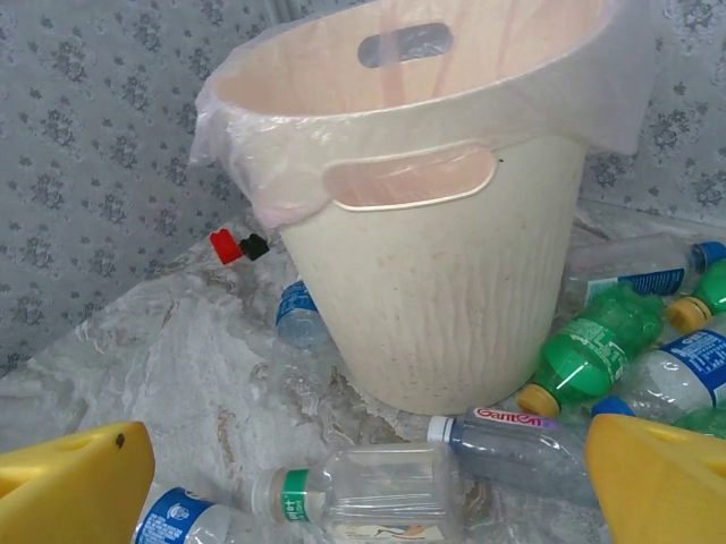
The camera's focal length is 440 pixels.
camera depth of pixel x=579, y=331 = 373 millimetres
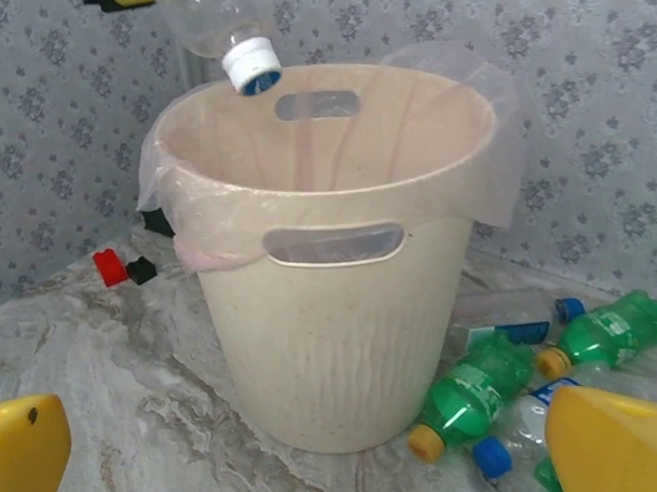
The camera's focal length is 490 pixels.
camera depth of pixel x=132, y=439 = 485 millimetres
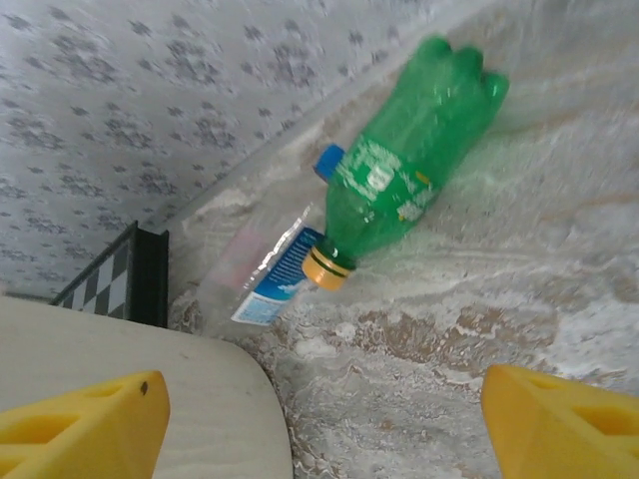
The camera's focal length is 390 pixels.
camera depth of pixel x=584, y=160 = 200 millimetres
